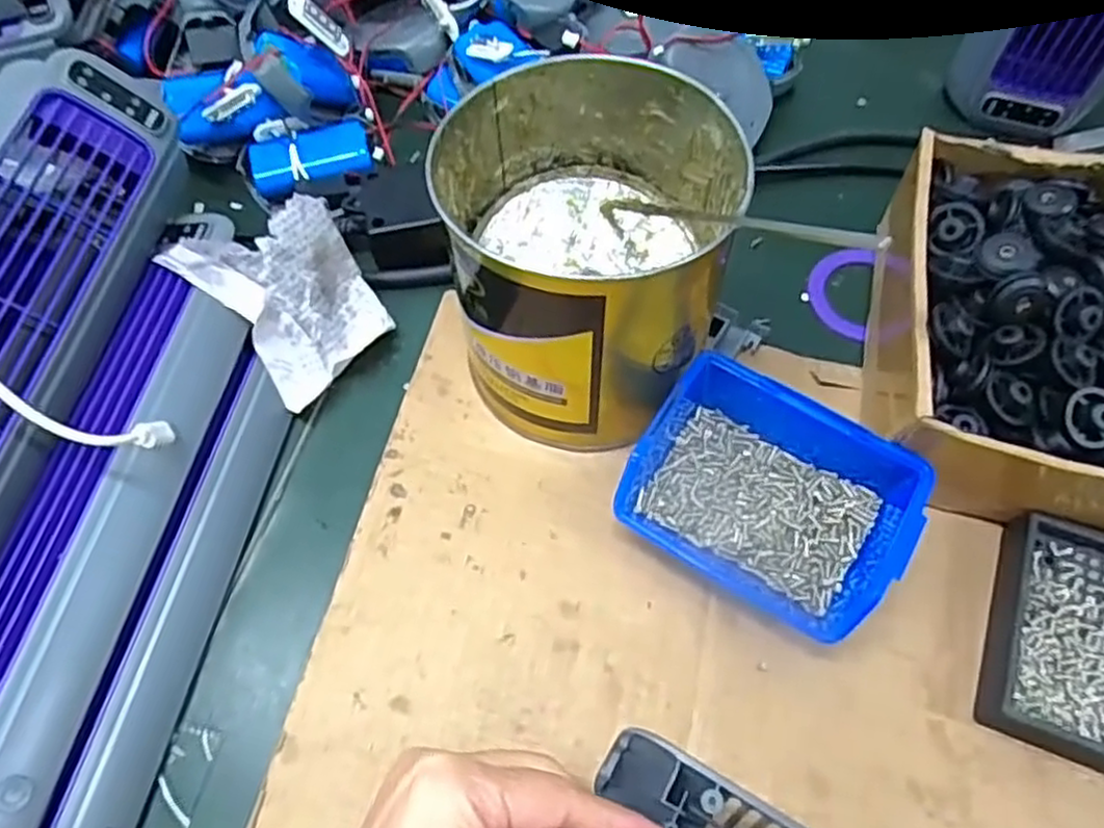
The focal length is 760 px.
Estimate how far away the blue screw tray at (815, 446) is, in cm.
32.8
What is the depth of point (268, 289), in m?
0.362
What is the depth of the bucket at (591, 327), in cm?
34.0
